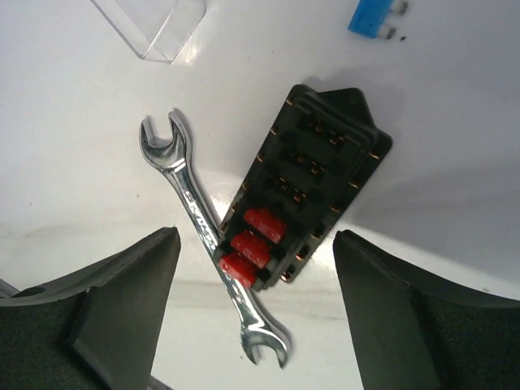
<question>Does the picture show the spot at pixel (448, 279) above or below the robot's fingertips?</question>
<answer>Below.</answer>
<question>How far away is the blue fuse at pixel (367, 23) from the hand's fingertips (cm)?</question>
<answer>10 centimeters.</answer>
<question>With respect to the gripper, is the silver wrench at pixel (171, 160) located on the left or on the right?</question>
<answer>Left.</answer>
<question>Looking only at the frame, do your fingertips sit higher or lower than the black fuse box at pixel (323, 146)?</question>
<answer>Lower.</answer>
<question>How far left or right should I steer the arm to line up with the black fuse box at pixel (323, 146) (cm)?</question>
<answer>Right 3 centimeters.</answer>
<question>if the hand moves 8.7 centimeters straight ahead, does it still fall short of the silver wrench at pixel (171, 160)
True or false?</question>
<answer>False.</answer>
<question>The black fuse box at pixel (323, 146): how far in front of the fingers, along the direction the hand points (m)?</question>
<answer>0.02 meters.</answer>
